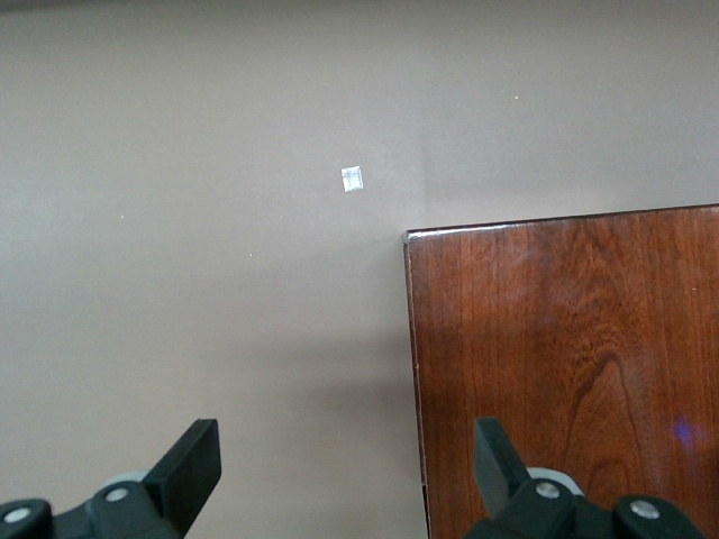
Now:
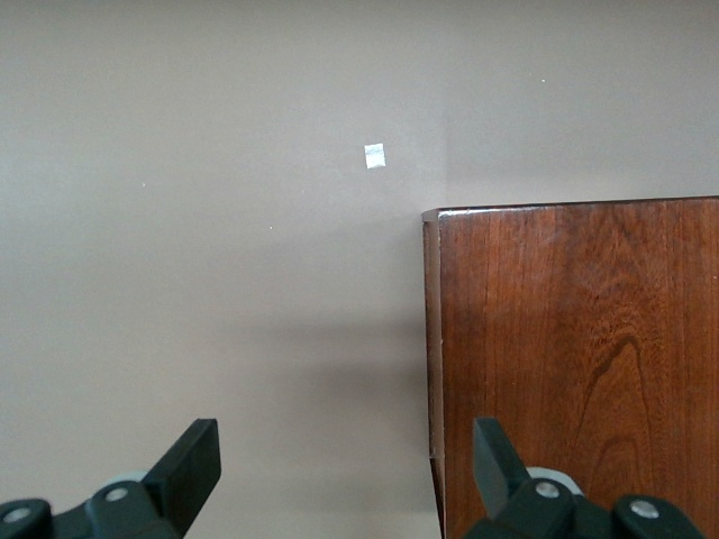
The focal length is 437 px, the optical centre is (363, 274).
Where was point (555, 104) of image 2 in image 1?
[530, 121]
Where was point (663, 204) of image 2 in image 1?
[635, 217]
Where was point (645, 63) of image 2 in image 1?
[616, 77]
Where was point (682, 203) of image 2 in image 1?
[655, 215]
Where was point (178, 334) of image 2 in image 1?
[160, 366]
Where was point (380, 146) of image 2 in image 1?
[357, 169]
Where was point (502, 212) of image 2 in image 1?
[473, 232]
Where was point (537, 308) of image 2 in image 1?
[514, 328]
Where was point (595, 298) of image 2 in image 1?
[573, 315]
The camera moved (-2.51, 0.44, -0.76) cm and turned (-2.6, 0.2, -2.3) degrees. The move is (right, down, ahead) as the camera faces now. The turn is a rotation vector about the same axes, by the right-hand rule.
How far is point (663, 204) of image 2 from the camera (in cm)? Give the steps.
Match in image 1: (635, 217)
Lens distortion: small
Corrected for the turn = (635, 217) rotated by (2.6, -0.2, 2.3) degrees = (637, 208)
Parallax in x = 637 - 663 = -26 px
Pixels from centre = 637 - 363 = 274 px
Depth = (focal length * move right - pixels from centre * move ahead) / parallax = (437 * (-2.51) - 274 * (-0.76)) / (-26) = (-1096.87 - (-208.24)) / (-26) = -888.63 / (-26) = 34.2 cm
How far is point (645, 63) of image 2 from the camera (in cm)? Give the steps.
Match in image 1: (616, 77)
Lens distortion: small
Corrected for the turn = (616, 77) rotated by (2.6, -0.2, 2.3) degrees = (628, 64)
Parallax in x = 628 - 645 = -17 px
Pixels from centre = 628 - 363 = 265 px
Depth = (focal length * move right - pixels from centre * move ahead) / parallax = (437 * (-2.51) - 265 * (-0.76)) / (-17) = (-1096.87 - (-201.4)) / (-17) = -895.47 / (-17) = 52.7 cm
